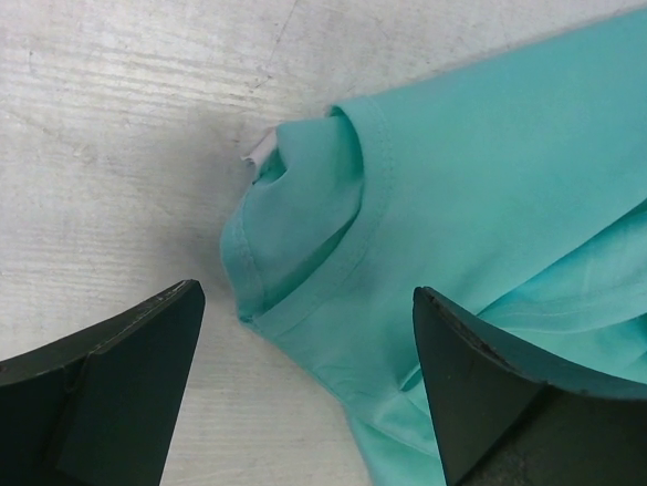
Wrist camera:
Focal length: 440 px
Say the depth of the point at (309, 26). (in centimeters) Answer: Close to 17.9 centimeters.
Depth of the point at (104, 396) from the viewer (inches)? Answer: I'd say 3.3 inches.
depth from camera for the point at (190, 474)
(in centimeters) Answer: Close to 21.8 centimeters.
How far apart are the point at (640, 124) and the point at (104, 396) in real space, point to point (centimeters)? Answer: Best guess: 25.8 centimeters.
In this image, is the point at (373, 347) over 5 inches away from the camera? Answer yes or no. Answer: Yes.
